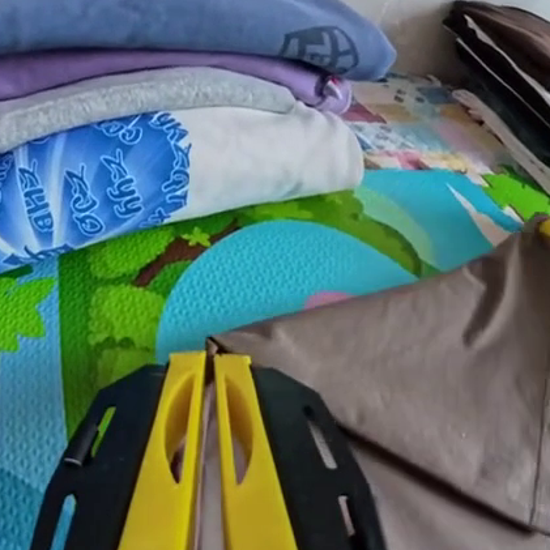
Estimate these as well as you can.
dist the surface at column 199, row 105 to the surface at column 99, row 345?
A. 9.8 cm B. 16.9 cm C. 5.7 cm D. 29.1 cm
B
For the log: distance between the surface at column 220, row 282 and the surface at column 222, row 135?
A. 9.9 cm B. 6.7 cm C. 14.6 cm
A
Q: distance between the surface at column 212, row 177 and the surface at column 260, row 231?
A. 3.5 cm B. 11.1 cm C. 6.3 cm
C
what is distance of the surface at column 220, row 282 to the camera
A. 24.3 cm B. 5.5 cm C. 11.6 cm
A
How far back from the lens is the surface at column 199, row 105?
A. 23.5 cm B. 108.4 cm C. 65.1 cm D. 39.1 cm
A
